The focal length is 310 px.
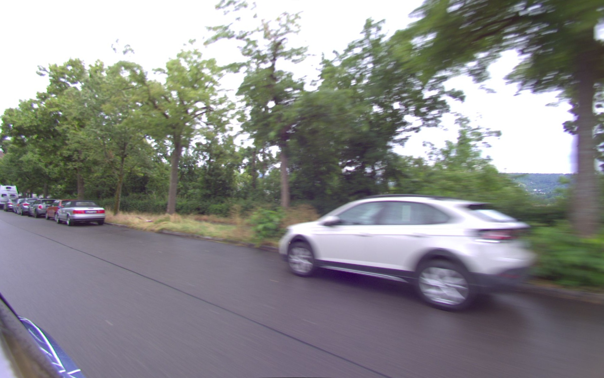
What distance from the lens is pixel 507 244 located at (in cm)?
386

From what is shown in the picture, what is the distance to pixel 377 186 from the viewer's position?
41.5 ft

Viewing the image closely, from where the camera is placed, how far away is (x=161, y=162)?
29.8 metres

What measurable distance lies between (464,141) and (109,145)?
72.0ft

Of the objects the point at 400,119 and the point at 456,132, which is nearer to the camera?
the point at 400,119

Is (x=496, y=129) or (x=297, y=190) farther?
(x=496, y=129)

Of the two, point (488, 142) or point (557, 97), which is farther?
point (488, 142)

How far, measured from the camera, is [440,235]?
420cm

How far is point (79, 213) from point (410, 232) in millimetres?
17909

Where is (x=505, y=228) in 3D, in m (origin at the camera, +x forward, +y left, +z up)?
(3.90, -2.58, -0.49)

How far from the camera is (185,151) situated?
18.2m

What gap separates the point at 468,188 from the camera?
1251 cm

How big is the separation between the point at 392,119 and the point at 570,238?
873 cm

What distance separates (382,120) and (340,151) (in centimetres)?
215

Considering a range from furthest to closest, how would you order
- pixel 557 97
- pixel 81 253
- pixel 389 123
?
pixel 389 123, pixel 557 97, pixel 81 253

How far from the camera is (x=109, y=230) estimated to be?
14.8 meters

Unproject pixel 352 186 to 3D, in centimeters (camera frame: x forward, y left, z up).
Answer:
(1314, -232, 7)

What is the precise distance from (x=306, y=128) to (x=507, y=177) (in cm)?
893

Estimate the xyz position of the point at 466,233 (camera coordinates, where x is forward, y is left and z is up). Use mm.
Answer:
(4029, -2168, -574)

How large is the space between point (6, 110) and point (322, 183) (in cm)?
2690

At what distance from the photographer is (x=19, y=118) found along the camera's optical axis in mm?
22936

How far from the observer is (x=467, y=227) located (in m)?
4.06

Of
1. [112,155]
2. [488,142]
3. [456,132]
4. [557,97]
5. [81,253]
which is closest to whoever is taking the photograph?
[81,253]
